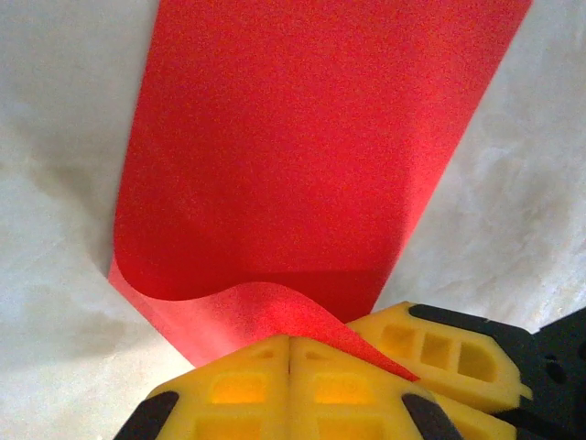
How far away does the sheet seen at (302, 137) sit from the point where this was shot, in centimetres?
9.2 centimetres
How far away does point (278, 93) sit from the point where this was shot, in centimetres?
8.4 centimetres
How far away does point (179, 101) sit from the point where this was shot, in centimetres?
7.3 centimetres
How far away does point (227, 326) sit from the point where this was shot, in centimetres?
9.9 centimetres
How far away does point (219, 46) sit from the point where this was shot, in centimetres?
7.3 centimetres
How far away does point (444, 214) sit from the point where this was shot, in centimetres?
14.4 centimetres
